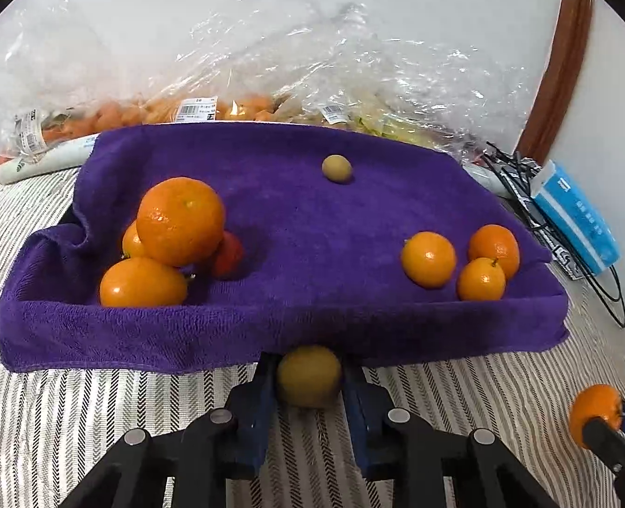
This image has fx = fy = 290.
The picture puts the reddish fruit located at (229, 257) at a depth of 6 inches.
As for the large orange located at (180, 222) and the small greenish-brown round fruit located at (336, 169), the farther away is the small greenish-brown round fruit.
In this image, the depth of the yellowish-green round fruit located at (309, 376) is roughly 4 inches.
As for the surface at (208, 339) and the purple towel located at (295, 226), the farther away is the purple towel located at (295, 226).
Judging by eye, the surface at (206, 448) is 2 inches from the camera.
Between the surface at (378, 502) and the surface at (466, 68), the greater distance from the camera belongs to the surface at (466, 68).
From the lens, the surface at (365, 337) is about 4 inches away.
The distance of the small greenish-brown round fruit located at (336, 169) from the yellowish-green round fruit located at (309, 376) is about 7 inches.
